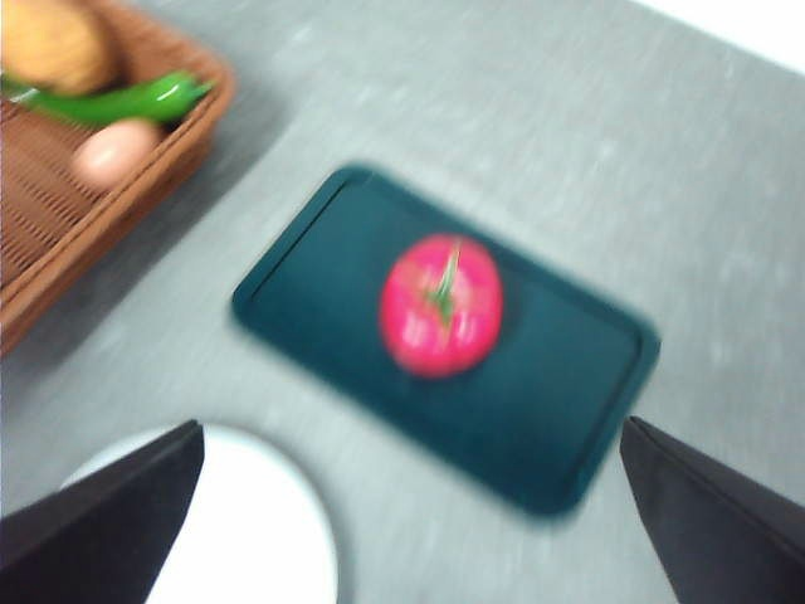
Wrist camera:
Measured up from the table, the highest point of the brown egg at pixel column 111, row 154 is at 0.054 m.
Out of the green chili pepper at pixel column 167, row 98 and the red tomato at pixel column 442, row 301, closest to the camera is the red tomato.
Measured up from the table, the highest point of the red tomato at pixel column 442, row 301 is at 0.070 m.
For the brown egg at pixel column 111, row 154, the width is 0.036 m.
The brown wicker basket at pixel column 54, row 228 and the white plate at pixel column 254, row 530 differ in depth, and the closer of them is the white plate.
